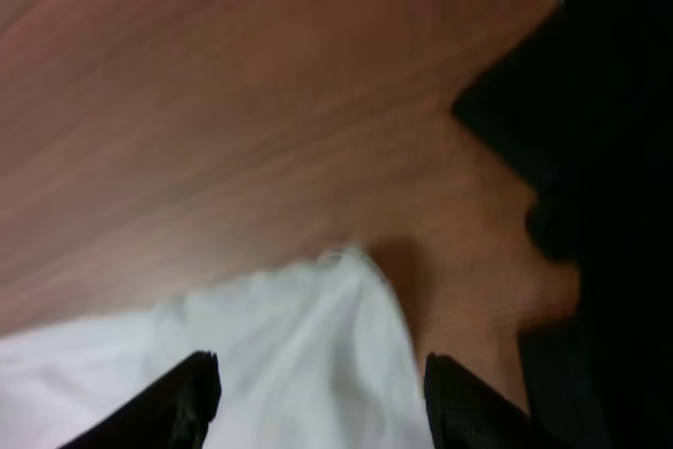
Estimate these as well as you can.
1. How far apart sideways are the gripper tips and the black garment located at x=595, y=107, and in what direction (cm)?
right by 11.8 centimeters
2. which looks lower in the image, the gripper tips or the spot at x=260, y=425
the spot at x=260, y=425
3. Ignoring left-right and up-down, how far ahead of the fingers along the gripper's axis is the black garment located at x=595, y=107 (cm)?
around 10.8 centimeters
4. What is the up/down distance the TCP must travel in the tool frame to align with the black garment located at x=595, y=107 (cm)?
up by 4.4 centimeters
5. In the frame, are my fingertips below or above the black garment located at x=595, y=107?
below
